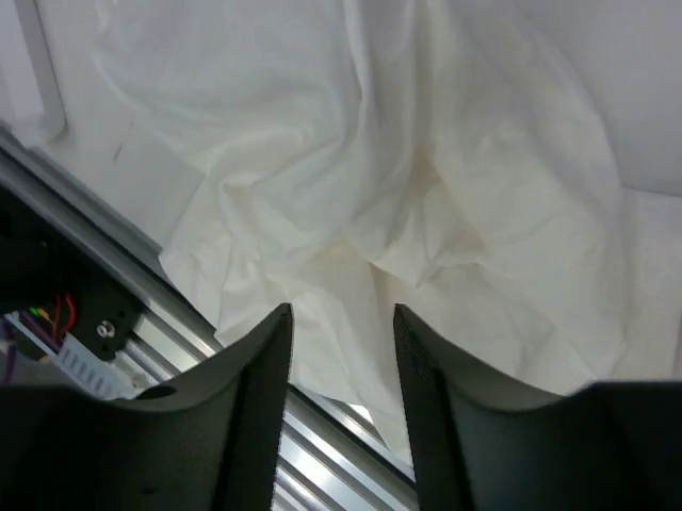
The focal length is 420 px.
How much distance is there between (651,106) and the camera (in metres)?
0.223

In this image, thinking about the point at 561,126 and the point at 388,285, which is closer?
the point at 561,126

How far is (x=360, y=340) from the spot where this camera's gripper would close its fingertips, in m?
0.152

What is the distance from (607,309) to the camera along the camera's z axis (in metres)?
0.247

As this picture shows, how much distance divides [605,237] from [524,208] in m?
0.049

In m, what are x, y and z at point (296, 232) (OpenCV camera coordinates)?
(-0.034, -0.019, 0.294)

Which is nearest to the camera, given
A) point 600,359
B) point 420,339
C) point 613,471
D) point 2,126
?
point 613,471

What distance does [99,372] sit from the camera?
380 millimetres

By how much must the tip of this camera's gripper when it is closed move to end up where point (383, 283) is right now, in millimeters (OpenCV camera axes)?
(27, -3, 135)

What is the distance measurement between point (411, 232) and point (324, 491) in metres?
0.220

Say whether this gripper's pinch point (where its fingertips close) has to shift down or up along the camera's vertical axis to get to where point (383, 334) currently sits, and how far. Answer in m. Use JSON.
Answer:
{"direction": "down", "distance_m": 0.033}

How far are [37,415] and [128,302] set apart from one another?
352mm

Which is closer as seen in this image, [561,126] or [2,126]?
[561,126]

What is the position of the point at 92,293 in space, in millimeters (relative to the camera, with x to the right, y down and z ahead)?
(-218, 29, 357)

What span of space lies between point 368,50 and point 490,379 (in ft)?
0.634

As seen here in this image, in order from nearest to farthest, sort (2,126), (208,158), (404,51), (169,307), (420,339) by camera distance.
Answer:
(420,339) < (404,51) < (208,158) < (169,307) < (2,126)

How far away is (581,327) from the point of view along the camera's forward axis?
0.253 m

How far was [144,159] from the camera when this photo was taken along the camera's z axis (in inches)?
12.86

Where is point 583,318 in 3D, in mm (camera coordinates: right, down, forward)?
(145, 36, 252)

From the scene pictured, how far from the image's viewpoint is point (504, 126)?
0.232 meters

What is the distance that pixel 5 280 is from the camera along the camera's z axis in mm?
310

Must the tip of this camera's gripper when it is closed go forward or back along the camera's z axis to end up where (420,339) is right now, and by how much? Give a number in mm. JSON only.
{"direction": "back", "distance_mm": 41}

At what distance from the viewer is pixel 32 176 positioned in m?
0.380

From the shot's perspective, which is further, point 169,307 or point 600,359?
point 169,307

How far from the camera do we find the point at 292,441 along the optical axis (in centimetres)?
33.1

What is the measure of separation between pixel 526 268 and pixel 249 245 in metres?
0.191

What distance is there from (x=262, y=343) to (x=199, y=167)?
0.794 feet
